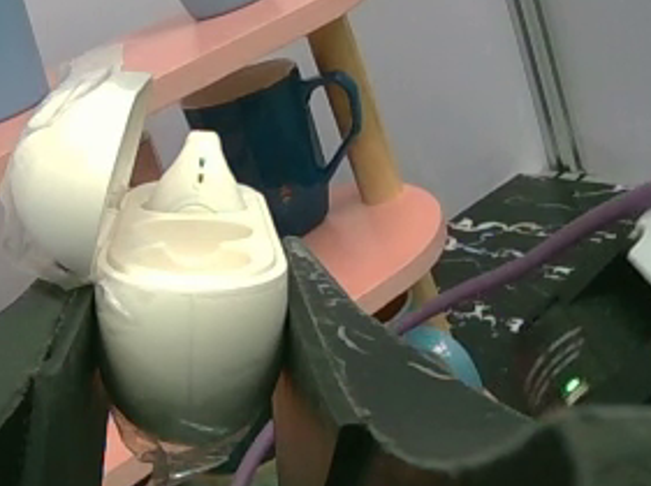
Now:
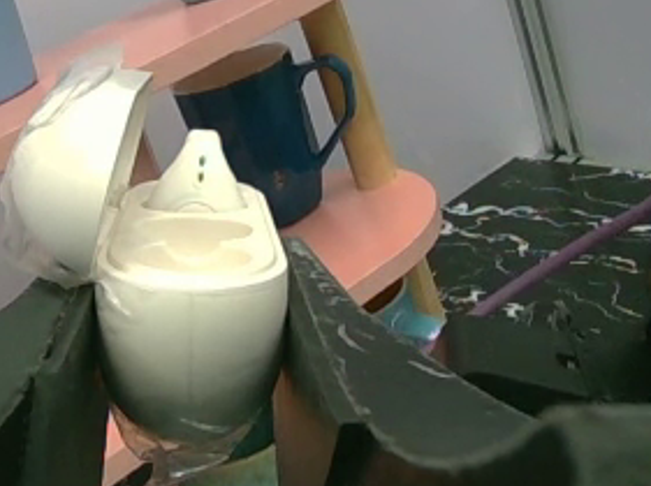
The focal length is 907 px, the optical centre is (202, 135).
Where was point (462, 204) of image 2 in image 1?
[466, 220]
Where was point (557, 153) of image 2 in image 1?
[560, 170]
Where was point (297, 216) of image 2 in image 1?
[304, 229]
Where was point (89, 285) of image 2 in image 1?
on the gripper
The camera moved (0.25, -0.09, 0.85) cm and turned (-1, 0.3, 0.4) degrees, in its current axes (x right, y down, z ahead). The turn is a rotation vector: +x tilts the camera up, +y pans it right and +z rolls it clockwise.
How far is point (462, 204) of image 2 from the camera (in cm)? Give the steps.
Match in image 1: (466, 220)
Lens distortion: small
Corrected for the turn = (466, 220) rotated by (1, -0.3, -0.4) degrees = (461, 202)
Shift in y = 202 - 204 = -2 px, too small to triangulate
Estimated depth ≈ 98.2 cm
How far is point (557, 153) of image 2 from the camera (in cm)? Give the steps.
Match in image 1: (560, 170)
Lens distortion: small
Corrected for the turn = (560, 170) rotated by (1, -0.3, -0.4) degrees = (555, 152)
Shift in x = 555 - 557 = -2 px, too small to triangulate
Estimated depth ≈ 106.4 cm
